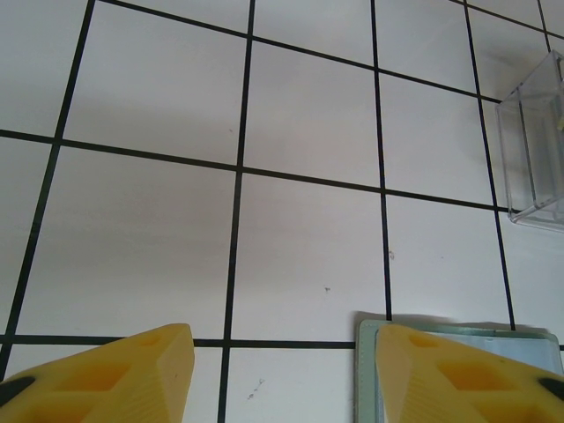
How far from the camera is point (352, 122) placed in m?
0.247

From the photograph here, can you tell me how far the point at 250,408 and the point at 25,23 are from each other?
0.248 meters

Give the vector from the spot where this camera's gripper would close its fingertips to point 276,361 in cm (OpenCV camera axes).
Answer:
(-0.4, 4.6, 9.5)

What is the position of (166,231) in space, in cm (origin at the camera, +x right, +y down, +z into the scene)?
(-6.2, 1.0, 19.0)

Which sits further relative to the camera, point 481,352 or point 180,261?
point 180,261

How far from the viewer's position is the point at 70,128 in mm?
190

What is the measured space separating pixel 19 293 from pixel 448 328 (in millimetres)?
243

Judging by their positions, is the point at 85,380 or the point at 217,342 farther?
the point at 217,342

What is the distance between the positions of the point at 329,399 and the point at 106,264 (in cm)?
14.0

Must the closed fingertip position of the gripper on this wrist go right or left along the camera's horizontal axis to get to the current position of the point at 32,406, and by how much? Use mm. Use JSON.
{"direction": "left", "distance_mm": 42}

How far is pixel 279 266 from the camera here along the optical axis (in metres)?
0.204

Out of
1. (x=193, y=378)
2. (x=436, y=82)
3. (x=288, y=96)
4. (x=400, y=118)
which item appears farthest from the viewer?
(x=436, y=82)

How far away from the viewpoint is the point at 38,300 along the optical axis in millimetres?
164

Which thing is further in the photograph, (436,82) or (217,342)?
(436,82)

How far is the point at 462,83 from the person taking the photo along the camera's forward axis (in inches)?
11.54

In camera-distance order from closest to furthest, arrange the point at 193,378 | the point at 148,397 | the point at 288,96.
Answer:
1. the point at 148,397
2. the point at 193,378
3. the point at 288,96

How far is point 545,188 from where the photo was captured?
0.925 feet

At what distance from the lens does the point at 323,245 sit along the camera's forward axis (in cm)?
21.5

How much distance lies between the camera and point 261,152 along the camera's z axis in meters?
0.220

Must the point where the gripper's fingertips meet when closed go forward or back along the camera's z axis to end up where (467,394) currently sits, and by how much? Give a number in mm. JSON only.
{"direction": "back", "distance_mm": 35}

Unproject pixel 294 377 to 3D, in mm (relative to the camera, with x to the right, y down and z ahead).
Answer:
(8, 90, 189)

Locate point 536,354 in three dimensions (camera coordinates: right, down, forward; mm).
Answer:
(173, 95, 233)

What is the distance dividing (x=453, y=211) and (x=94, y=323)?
0.239 m

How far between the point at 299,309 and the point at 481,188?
0.579ft

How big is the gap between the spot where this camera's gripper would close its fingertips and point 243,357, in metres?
0.102

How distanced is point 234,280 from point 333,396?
0.085 m

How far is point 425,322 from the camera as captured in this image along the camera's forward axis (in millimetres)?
222
